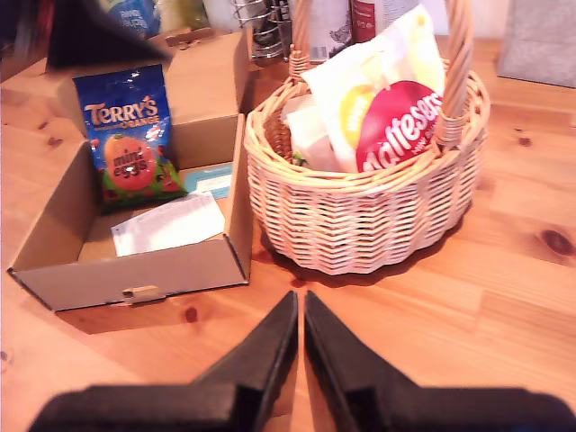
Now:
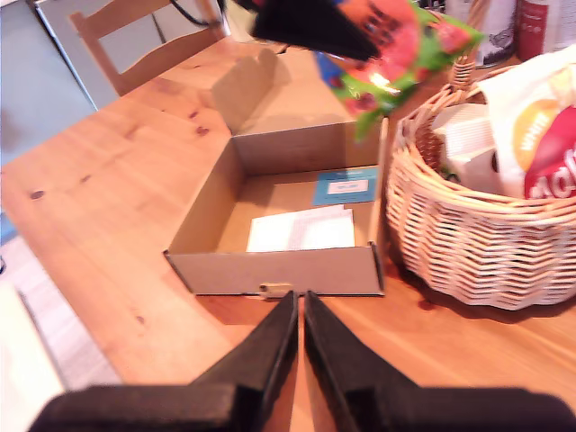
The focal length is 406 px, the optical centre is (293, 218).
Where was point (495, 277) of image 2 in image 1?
[346, 246]
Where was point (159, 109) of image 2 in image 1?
[1, 123]
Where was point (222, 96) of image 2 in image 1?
[68, 102]
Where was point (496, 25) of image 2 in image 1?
[335, 23]
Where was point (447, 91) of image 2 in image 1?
[290, 84]
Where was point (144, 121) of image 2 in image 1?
out of view
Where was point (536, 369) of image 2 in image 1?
[392, 320]
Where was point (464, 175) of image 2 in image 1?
[310, 158]
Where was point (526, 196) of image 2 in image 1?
[360, 171]
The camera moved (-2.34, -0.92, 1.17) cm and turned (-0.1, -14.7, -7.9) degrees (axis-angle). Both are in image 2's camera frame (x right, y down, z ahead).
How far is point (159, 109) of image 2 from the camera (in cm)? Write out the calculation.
Match in image 1: (1, 123)
Lens distortion: small
With the camera's turn undone = (1, 123) rotated by (0.1, 14.7, 7.9) degrees = (150, 107)
Disparity in x = 150 - 159 = -9 px, too small to triangulate
Estimated depth ≈ 81.1 cm
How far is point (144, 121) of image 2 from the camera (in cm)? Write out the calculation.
Match in image 1: out of view, so can't triangulate
Estimated depth ≈ 79.0 cm
